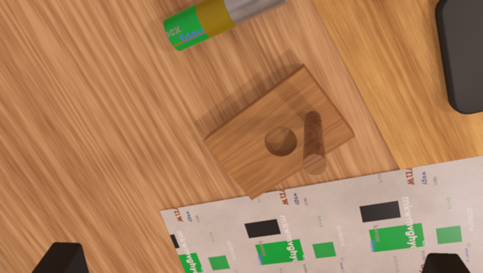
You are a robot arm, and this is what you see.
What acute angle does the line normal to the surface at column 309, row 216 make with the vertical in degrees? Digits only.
0
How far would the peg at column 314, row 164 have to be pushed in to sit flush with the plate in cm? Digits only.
6.5
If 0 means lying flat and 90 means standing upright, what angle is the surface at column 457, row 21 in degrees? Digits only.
0
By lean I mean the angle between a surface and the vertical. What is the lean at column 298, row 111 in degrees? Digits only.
90
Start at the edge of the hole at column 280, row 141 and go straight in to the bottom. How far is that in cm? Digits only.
0.9
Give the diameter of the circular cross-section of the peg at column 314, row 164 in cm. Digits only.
1.0
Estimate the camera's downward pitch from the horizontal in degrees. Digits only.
67
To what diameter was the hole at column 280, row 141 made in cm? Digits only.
2.1
